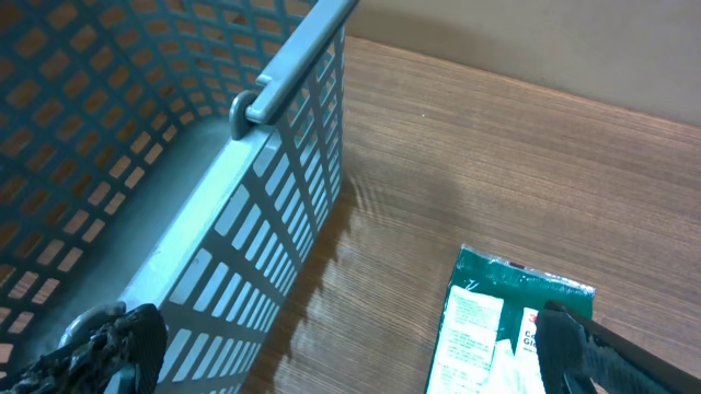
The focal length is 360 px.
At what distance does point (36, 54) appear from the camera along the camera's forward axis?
281 mm

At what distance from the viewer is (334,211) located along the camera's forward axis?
0.43 m

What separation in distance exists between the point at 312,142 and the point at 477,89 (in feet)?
1.09

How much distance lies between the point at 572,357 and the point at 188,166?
17.84 inches

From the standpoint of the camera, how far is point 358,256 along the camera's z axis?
40.2 centimetres

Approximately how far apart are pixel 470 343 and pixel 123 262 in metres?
0.38

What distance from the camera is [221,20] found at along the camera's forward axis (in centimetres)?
32.1

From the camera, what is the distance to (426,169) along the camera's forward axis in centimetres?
44.6

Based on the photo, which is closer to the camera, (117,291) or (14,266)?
(14,266)

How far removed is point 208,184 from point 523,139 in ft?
1.39

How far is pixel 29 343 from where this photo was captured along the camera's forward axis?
0.36m

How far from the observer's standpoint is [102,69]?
0.34 metres

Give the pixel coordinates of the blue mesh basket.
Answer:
(164, 164)

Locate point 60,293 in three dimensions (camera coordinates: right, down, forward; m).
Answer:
(-0.312, 0.103, 0.376)

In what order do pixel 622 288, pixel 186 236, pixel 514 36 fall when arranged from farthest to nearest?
pixel 514 36
pixel 622 288
pixel 186 236

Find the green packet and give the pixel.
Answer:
(494, 327)

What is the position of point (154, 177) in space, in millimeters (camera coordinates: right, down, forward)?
(-246, -25, 440)

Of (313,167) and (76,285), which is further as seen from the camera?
(76,285)

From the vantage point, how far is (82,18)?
0.30 metres
